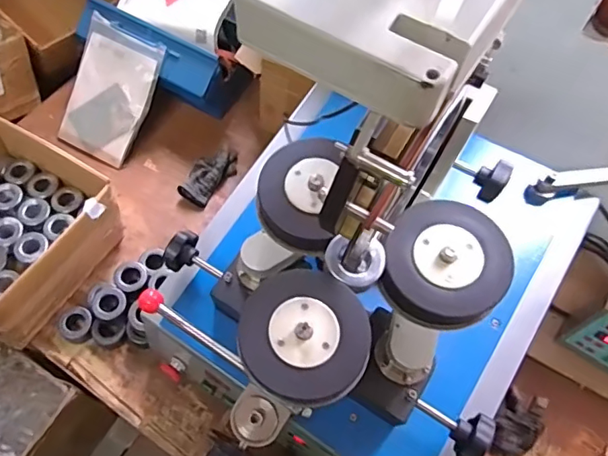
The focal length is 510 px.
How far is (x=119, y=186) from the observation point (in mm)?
1062

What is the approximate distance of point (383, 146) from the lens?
0.50 meters

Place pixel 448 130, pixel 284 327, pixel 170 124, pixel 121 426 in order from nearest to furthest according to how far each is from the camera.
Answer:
pixel 284 327 < pixel 448 130 < pixel 170 124 < pixel 121 426

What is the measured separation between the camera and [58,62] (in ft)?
3.73

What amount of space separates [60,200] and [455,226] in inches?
29.55

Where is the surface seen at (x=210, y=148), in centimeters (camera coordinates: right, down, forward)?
(-22.0, -18.4, 116.4)

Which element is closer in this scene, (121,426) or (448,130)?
(448,130)

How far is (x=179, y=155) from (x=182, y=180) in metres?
0.09

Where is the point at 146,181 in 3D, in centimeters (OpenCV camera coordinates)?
(-34.8, -10.1, 107.7)

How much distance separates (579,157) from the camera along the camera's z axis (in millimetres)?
961

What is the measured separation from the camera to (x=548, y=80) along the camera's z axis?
0.93 meters

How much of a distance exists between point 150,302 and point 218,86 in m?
0.61

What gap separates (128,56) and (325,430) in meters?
0.82

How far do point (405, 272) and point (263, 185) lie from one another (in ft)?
0.60

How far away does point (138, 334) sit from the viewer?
86.0 cm

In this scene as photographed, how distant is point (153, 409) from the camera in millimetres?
842

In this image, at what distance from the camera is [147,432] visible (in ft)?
2.72

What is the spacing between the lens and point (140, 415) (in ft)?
2.73

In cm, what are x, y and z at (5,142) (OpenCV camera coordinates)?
(-61.3, -17.7, 96.9)

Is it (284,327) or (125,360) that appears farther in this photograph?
(125,360)

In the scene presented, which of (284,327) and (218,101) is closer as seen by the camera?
(284,327)

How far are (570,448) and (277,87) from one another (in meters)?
0.84

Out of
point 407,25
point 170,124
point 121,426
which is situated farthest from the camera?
point 121,426
